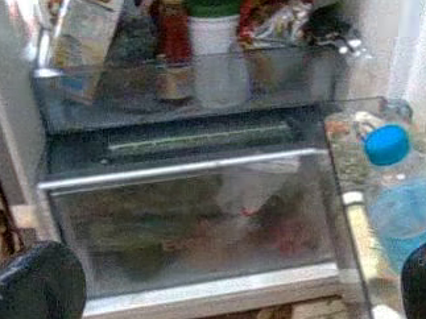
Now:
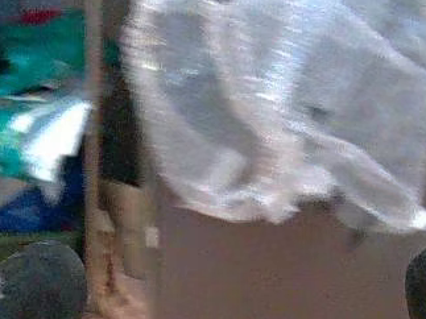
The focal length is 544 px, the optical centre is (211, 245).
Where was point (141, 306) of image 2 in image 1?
hidden
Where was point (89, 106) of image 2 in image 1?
out of view
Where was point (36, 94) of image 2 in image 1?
out of view
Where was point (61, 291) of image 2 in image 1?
on the gripper
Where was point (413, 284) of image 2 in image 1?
on the gripper
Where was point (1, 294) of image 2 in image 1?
on the gripper
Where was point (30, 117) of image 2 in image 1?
out of view
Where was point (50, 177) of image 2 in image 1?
out of view
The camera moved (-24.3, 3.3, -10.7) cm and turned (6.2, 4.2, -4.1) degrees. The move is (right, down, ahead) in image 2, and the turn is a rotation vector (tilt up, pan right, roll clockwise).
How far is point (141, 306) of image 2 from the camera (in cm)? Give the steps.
Match in image 1: hidden, so can't triangulate
Depth by eye ≈ 107.2 cm
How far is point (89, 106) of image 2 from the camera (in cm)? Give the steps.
Match in image 1: out of view, so can't triangulate
Depth by eye ≈ 92.1 cm
